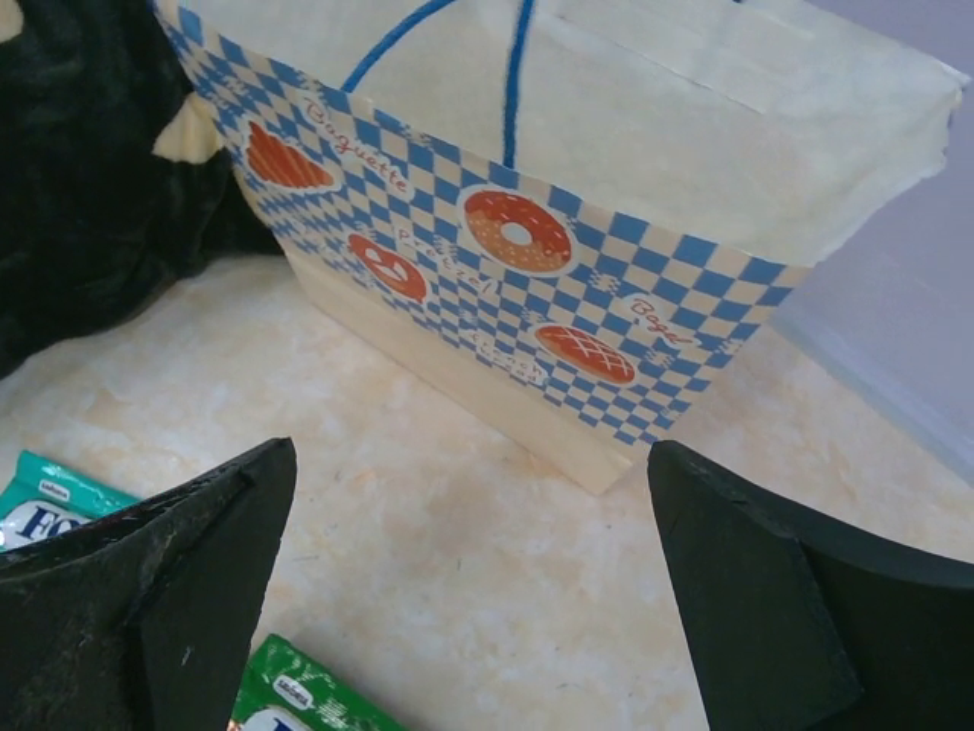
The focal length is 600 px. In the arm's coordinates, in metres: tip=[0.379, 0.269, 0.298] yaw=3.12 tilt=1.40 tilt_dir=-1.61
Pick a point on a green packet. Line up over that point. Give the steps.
Green packet: at (289, 693)
Spot straight below the gripper: (424, 615)
Gap right in the image ≈ -0.073 m
Gap up in the image ≈ -0.047 m
Image right, in the arm's axes = (cos(yaw), sin(yaw)) = (cos(3.12), sin(3.12)) = (-1.000, 0.022)
Image up, in the arm's axes = (-sin(yaw), cos(yaw)) = (-0.022, -1.000)
Move = gap right × image right + gap up × image up = -0.073 × (-1.000, 0.022) + (-0.047) × (-0.022, -1.000) = (0.074, 0.045) m
New position = tip + move = (0.379, 0.269) + (0.074, 0.045) = (0.453, 0.314) m
Distance to move = √(0.074² + 0.045²) = 0.087 m
Already lined up (within 0.02 m)? 0.087 ≥ 0.02, so no
